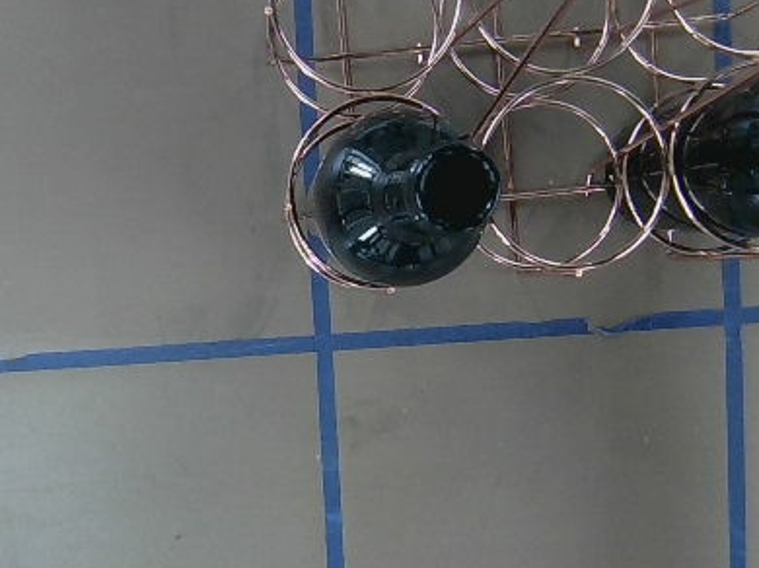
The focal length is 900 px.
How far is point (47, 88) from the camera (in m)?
0.509
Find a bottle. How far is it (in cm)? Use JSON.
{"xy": [405, 195], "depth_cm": 27.8}
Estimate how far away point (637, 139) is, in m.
0.438
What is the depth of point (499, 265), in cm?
51.6
